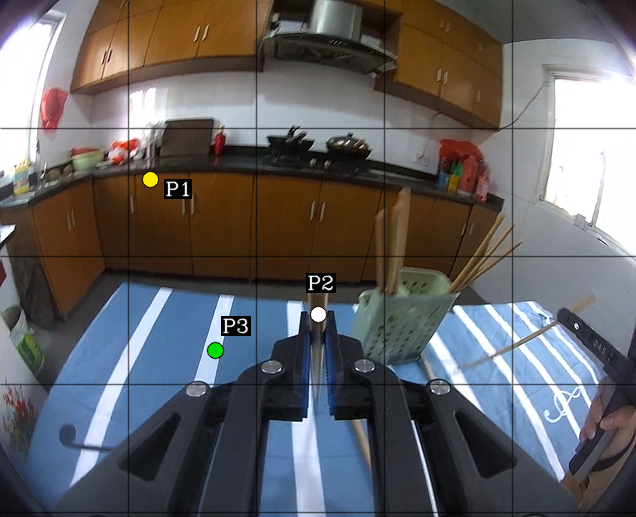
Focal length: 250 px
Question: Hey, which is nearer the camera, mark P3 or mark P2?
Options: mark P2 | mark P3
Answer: mark P2

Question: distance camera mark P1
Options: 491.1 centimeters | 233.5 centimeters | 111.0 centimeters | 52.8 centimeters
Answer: 111.0 centimeters

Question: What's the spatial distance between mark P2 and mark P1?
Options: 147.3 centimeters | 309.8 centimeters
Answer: 147.3 centimeters

